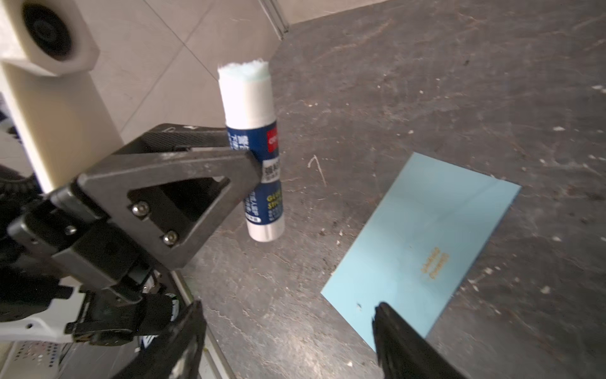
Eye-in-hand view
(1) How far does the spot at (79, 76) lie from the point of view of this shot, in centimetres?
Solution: 11.3 centimetres
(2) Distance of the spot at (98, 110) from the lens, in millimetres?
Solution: 125 millimetres
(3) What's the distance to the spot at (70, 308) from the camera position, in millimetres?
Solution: 283 millimetres
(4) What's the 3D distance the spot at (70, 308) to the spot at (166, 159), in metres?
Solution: 0.338 metres
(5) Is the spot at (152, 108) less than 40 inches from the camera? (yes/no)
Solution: Yes
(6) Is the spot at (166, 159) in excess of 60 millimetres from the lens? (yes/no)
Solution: Yes
